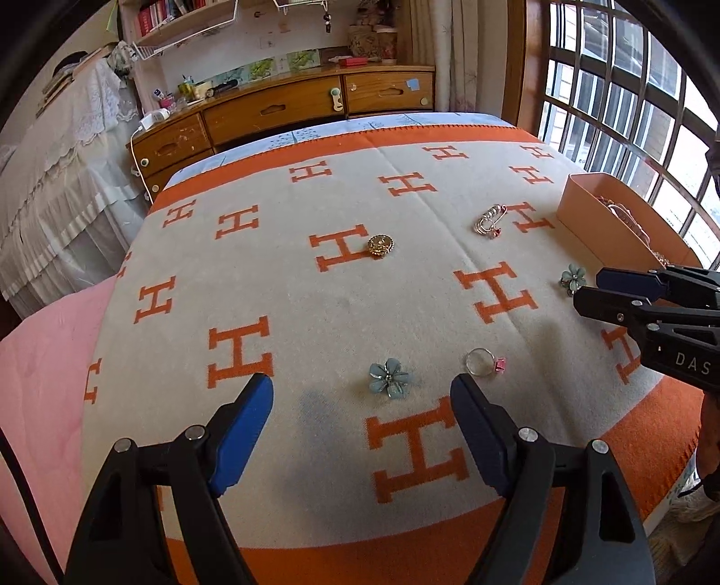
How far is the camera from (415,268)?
18.8 cm

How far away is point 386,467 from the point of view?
0.12 m

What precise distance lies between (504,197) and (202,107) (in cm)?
98.3

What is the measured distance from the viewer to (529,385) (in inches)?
5.10

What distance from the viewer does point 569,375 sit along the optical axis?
12.8cm

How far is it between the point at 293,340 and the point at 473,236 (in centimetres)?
15.8

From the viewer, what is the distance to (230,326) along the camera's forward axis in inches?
6.79

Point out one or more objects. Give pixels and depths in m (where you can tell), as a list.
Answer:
- pink stone (484, 362): 0.142 m
- pink quilt (40, 374)
- gold round brooch (381, 245): 0.198 m
- orange-and-cream H-patterned blanket (342, 306): 0.174 m
- blue flower brooch (389, 378): 0.142 m

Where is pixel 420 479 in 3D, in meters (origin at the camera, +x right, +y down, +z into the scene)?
(0.029, 0.082, 0.110)

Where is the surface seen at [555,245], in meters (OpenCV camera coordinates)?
(0.171, -0.052, 0.192)

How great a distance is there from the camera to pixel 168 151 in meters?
0.72

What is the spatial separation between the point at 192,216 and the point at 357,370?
26.8 cm

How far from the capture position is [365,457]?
120 mm

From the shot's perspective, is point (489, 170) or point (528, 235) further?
point (489, 170)

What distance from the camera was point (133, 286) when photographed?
0.694 ft

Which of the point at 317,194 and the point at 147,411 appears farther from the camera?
the point at 317,194

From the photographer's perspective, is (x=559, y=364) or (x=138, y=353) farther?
(x=138, y=353)

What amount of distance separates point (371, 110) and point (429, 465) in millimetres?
1042
